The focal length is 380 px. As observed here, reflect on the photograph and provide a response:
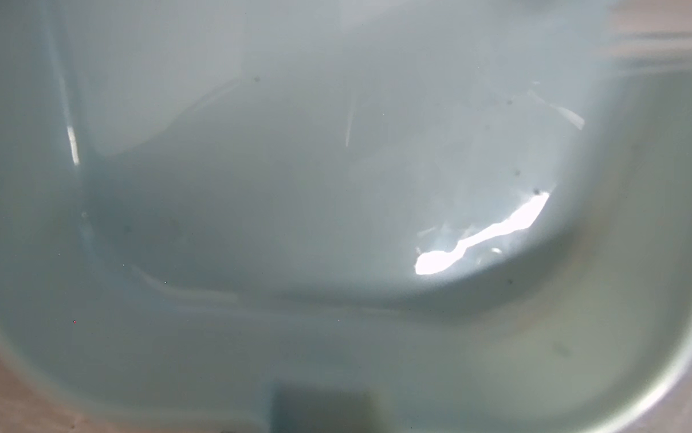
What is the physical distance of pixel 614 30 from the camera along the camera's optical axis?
0.07m

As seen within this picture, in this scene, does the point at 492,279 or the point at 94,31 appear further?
the point at 492,279

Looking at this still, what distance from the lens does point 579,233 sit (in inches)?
3.50

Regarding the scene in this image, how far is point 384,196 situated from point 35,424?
0.10 metres

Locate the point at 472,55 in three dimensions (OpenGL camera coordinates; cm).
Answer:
(2.3, 2.9, -7.3)

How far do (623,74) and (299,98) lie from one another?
0.202 feet

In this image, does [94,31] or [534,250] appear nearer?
[94,31]

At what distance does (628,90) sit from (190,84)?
0.277 ft

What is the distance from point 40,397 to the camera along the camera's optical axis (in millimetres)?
93

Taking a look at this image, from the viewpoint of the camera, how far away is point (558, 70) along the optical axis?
0.247 feet

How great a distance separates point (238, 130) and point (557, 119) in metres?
0.06

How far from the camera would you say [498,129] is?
7.9 cm

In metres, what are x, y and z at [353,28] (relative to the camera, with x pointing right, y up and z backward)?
(0.001, 0.033, -0.070)

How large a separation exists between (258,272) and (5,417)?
7.7cm

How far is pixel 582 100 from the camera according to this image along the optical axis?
0.255 ft

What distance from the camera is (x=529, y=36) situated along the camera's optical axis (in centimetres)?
7.3

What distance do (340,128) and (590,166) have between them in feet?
0.17

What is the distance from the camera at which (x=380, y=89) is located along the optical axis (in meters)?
0.07

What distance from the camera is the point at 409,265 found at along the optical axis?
88 mm

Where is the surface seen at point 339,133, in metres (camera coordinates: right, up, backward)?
(-0.002, 0.016, -0.077)
